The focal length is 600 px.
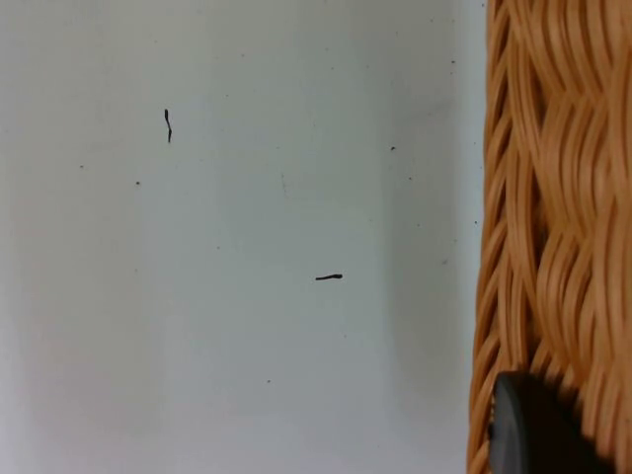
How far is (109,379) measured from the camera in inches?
10.08

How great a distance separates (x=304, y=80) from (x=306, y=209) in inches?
2.36

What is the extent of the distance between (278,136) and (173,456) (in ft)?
0.497

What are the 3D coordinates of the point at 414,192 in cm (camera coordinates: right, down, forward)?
(4.9, -2.9, 31.3)

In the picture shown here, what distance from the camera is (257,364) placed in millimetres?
285

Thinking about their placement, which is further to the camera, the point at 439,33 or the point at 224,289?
the point at 439,33

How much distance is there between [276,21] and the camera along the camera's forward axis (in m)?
0.273

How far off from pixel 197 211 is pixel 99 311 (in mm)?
58

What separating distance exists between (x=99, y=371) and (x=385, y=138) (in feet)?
0.561

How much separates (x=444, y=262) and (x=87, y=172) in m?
0.184

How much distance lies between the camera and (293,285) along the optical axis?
28.9cm

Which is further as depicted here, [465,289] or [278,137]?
[465,289]

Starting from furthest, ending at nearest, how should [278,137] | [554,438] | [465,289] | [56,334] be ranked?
[465,289], [278,137], [56,334], [554,438]

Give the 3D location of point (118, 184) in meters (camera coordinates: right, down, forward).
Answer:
(-0.083, -0.026, 0.251)

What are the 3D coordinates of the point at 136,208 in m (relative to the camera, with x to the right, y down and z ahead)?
(-0.077, -0.016, 0.254)

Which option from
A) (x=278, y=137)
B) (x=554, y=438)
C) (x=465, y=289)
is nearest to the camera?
(x=554, y=438)

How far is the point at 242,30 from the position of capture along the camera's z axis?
26.7 centimetres

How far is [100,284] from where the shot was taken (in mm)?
251

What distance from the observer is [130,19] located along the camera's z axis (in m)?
0.248

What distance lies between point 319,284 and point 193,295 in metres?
0.062

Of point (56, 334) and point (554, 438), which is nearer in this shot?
point (554, 438)

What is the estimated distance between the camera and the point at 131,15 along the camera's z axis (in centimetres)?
24.8

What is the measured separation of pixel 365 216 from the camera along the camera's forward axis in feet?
0.992
